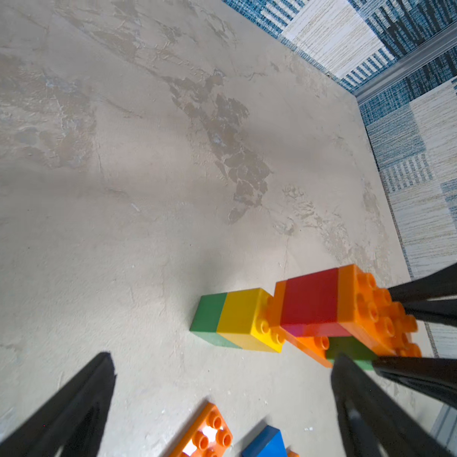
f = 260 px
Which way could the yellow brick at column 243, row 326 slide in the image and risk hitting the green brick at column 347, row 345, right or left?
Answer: right
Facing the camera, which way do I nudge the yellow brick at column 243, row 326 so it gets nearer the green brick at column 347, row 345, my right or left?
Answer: left
